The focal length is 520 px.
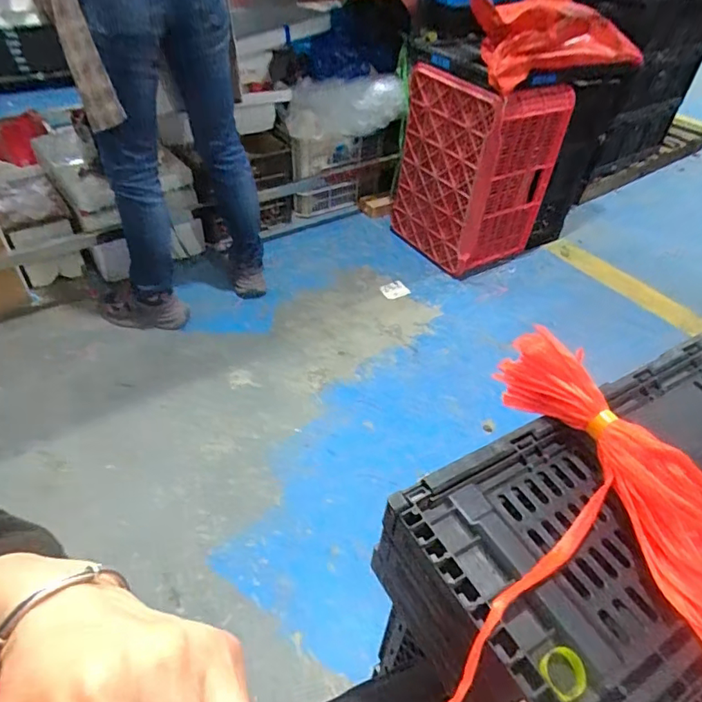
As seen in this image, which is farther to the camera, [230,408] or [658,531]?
[230,408]

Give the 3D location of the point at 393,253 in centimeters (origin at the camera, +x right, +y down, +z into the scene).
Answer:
(15.8, -35.9, 190.2)

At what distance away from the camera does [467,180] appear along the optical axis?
5.415 feet

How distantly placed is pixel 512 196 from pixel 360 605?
1354mm

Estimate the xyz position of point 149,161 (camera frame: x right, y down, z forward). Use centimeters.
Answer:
(-48.1, -45.0, 123.1)

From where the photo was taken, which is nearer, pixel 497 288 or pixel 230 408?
pixel 230 408

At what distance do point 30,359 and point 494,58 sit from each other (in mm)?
1517

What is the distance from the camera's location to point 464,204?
1.702 metres

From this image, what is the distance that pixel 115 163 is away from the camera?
125.3cm

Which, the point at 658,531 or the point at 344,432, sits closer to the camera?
the point at 658,531

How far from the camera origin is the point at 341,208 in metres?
2.124

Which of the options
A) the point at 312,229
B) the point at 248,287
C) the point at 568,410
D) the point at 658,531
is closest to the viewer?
the point at 658,531

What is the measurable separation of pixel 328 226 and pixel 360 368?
31.76 inches

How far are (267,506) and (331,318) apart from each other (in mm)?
680

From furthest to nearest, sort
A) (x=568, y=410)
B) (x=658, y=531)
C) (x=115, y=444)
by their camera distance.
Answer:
(x=115, y=444), (x=568, y=410), (x=658, y=531)

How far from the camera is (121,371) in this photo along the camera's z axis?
56.76 inches

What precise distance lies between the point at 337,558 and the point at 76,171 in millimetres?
1338

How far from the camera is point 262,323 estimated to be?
1.605 m

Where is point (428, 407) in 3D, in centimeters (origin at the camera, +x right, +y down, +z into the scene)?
(20.6, 15.1, 137.0)

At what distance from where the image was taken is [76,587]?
9.49 inches

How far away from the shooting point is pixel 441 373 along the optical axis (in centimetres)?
146.6

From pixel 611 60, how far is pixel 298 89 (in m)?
0.987

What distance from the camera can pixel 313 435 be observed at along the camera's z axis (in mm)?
1326
